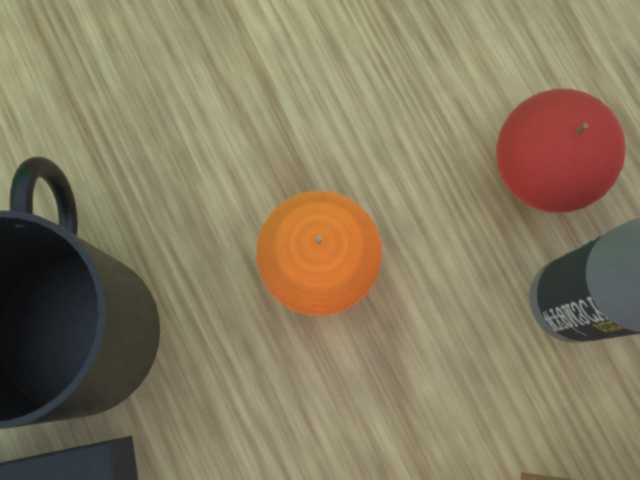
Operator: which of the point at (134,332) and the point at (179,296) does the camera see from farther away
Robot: point at (179,296)
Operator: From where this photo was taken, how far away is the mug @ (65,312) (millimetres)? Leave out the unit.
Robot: 409
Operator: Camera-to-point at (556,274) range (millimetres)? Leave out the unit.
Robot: 369
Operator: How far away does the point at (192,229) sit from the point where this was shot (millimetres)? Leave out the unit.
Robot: 422
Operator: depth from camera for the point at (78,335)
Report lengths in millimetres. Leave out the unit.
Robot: 406
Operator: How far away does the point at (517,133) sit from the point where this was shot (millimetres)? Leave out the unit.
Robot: 380
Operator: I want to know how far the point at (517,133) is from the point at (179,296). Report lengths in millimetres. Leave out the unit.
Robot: 203
